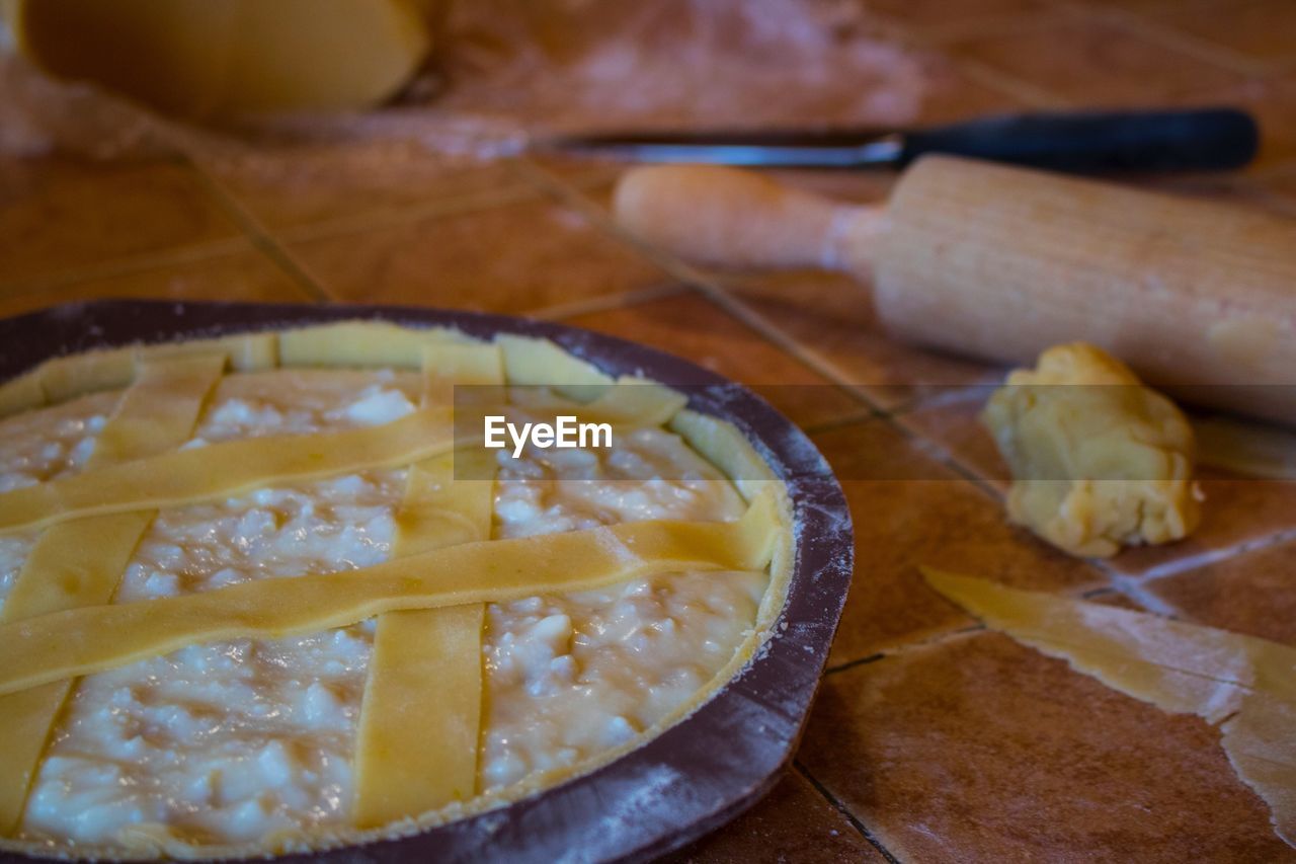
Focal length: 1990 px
Q1. Tell me how far into the scene the black knife handle at pixel column 1101, row 142 sits, measured from the camera.
A: 247 millimetres
B: 688 millimetres
C: 412 millimetres
D: 148 millimetres
A1. B

Q2. Can you tell how far the pale yellow dough at pixel column 1092, row 454 is from the camera?
A: 159 millimetres
B: 237 millimetres
C: 353 millimetres
D: 525 millimetres
A2. D

Q3. Would you say the knife sits under 400 millimetres away from the camera?
A: No
B: Yes
A3. A

Q4. Depth order question: does the surface at column 1038, row 623 come after the golden pastry strip at pixel column 428, row 641 going away from the camera?
A: No
B: Yes
A4. B

Q5. The surface at column 715, row 38 is how far from the camera?
A: 2758 millimetres
B: 870 millimetres
C: 1549 millimetres
A5. B

Q6. Report the depth value at the surface at column 576, row 36.
A: 476 millimetres
B: 261 millimetres
C: 870 millimetres
A6. C

Q7. Find the real distance, not the image one, between the golden pastry strip at pixel column 428, row 641 and the knife at pixel column 961, row 139.
A: 801 millimetres
B: 511 millimetres
C: 327 millimetres
A7. C

